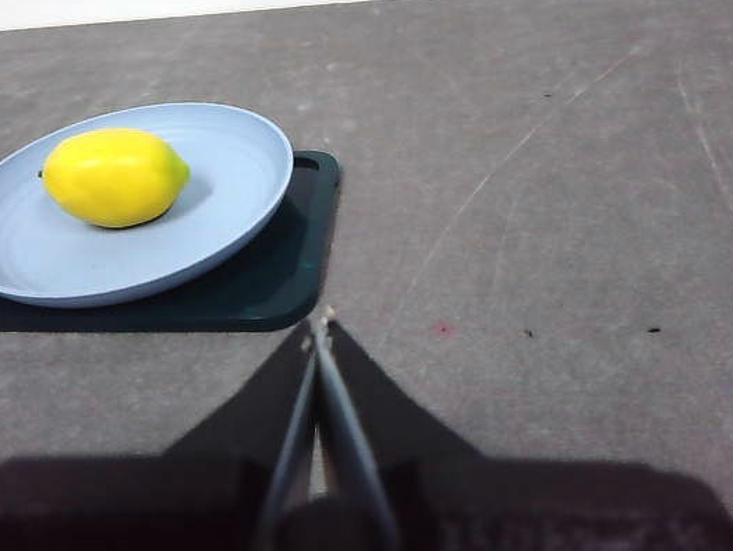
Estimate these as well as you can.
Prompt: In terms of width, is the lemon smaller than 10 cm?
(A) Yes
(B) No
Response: (A)

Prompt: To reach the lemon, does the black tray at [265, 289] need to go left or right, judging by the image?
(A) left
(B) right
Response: (A)

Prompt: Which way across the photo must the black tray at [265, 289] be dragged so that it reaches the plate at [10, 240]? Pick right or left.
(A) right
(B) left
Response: (B)

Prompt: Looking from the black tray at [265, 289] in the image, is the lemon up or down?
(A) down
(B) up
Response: (B)

